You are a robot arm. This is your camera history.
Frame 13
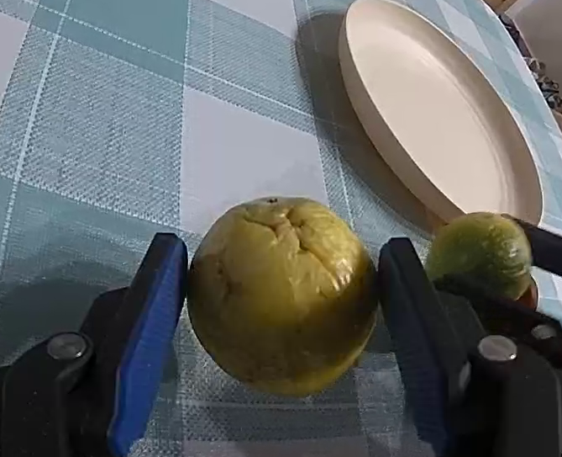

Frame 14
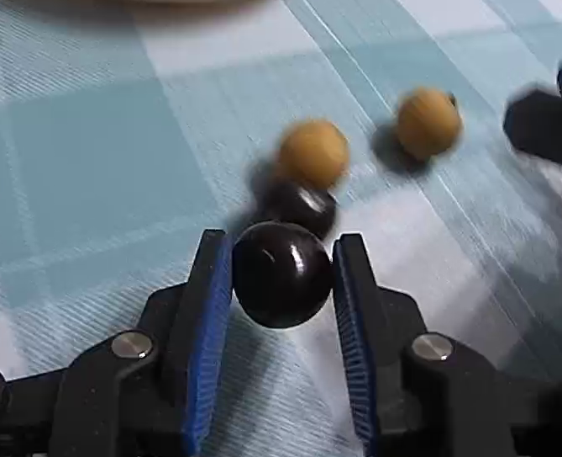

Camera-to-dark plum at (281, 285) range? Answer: 123 millimetres
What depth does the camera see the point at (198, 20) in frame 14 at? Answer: 245 millimetres
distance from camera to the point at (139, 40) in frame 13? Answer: 250 millimetres
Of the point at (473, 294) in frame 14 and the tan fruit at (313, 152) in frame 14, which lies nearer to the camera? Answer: the tan fruit at (313, 152) in frame 14
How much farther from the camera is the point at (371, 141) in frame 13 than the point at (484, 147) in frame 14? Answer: 64 millimetres
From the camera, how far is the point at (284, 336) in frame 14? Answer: 177 millimetres
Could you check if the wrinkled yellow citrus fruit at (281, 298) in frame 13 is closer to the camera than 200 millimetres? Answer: yes
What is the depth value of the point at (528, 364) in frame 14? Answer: 197 millimetres
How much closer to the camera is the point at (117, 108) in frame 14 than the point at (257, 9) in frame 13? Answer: 128 millimetres
